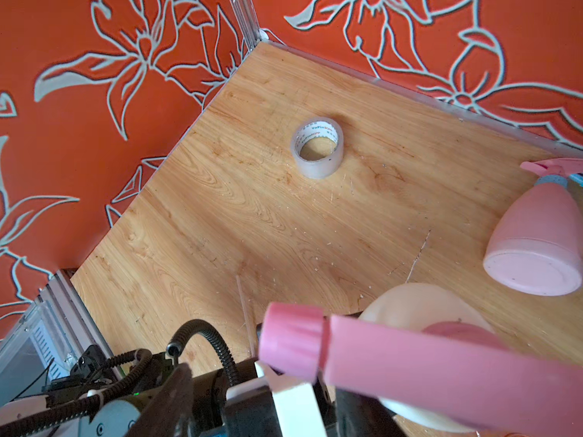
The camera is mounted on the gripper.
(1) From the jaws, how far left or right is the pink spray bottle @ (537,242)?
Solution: right by 30.2 cm
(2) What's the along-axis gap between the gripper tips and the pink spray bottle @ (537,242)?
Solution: 19.2 cm
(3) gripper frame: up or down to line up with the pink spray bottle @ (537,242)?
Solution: down
